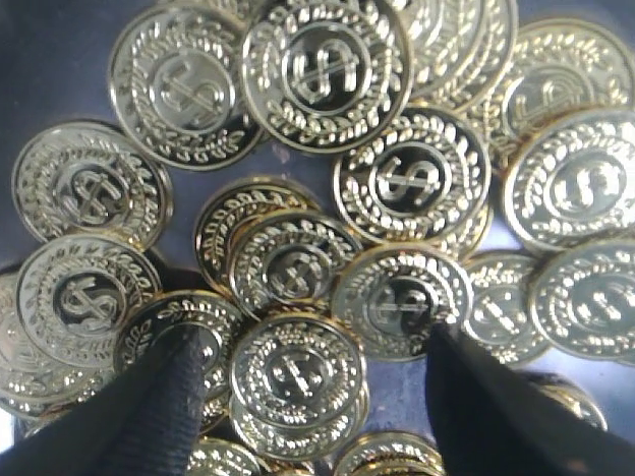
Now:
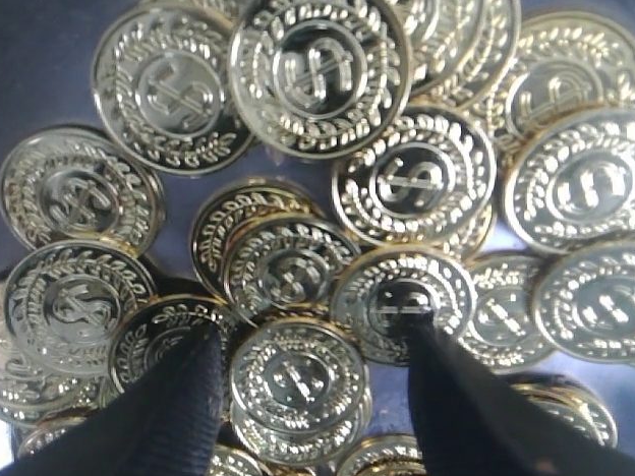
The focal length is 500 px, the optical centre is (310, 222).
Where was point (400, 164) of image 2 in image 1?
[398, 162]
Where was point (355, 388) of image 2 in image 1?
[352, 383]
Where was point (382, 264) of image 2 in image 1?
[382, 262]
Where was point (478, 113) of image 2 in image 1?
[476, 115]
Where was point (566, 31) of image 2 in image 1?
[559, 37]
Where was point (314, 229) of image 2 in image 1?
[319, 225]
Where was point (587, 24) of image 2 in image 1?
[579, 31]
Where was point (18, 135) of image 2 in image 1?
[35, 128]
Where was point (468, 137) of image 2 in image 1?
[463, 138]
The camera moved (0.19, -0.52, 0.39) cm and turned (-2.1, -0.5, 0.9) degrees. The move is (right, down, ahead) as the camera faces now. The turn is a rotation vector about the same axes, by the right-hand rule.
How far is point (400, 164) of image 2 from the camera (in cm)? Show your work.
In image 1: (398, 162)
Lens distortion: small
With the camera's turn undone = (398, 162) rotated by (2.1, 0.5, -0.9) degrees = (402, 142)
Parallax in y = 142 - 164 = -22 px
Pixels from centre = 142 - 222 = -80 px
Depth = (focal length × move down - pixels from centre × move ahead) / parallax = (500 × (-0.52) - (-80) × 0.39) / (-22) = (-260 - (-31.2)) / (-22) = -228.8 / (-22) = 10.4 cm
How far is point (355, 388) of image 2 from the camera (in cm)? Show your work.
In image 1: (352, 383)
Lens distortion: small
With the camera's turn undone = (352, 383) rotated by (2.1, 0.5, -0.9) degrees = (358, 362)
Parallax in y = 362 - 388 = -26 px
Pixels from centre = 362 - 222 = 140 px
Depth = (focal length × move down - pixels from centre × move ahead) / parallax = (500 × (-0.52) - 140 × 0.39) / (-26) = (-260 - 54.6) / (-26) = -314.6 / (-26) = 12.1 cm
